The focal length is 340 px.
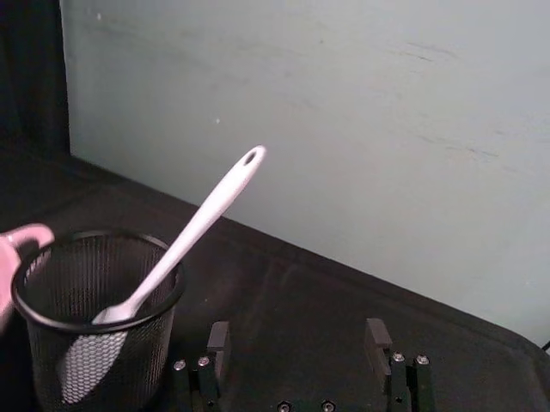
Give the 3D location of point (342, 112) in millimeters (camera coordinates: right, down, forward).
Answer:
(134, -187, 666)

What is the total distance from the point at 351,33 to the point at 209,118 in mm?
342

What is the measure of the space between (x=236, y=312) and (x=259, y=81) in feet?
1.676

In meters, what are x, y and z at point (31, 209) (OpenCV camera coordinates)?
(-0.284, 0.004, 0.392)

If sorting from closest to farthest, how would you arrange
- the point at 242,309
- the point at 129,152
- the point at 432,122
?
1. the point at 242,309
2. the point at 432,122
3. the point at 129,152

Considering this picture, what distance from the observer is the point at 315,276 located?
40.5 centimetres

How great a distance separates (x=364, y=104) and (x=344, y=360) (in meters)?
0.490

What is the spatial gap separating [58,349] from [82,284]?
0.060m

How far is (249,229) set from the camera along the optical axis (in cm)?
46.0

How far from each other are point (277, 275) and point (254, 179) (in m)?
0.417

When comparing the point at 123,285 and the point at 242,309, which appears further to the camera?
the point at 242,309

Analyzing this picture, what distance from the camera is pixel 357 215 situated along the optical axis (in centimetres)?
73.9

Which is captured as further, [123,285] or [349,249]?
[349,249]

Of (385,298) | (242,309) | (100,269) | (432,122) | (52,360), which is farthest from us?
(432,122)

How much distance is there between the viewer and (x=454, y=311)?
1.347ft

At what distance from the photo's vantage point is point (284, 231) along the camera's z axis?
811mm

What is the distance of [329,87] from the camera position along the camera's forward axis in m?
0.657

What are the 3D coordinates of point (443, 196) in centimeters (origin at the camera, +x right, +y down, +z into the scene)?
(33.6, -2.0, 66.9)

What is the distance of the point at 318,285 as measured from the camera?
1.291 feet

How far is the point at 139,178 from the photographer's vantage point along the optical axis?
34.67 inches

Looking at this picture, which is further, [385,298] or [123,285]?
[385,298]

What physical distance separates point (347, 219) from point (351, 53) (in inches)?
13.27

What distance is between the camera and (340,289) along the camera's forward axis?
395 millimetres
